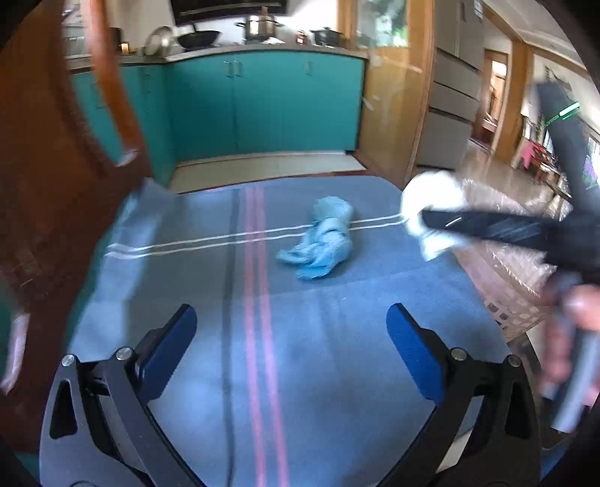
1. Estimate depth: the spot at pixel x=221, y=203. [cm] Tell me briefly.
The depth of the spot at pixel x=221, y=203 is 31.6 centimeters.
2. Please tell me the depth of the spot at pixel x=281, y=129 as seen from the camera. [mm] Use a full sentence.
The spot at pixel x=281, y=129 appears at a camera distance of 1398 millimeters.
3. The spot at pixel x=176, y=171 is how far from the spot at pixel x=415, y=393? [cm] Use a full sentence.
Measured point to point, the spot at pixel x=415, y=393 and the spot at pixel x=176, y=171 are 162.5 centimeters apart.
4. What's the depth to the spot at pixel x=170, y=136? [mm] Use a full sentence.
The camera sees the spot at pixel x=170, y=136 at a depth of 1210 millimeters.
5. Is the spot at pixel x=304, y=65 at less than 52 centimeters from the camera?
no
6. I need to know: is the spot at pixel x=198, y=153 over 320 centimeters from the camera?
no
